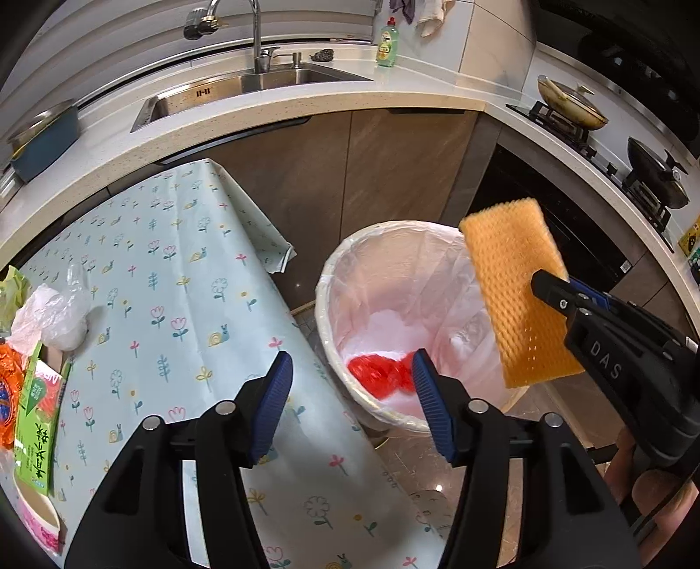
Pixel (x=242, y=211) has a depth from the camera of 19 inches.
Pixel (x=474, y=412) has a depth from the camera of 3 inches.
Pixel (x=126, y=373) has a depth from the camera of 6 inches.
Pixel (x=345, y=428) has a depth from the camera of 7 inches.
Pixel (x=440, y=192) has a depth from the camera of 36 inches.
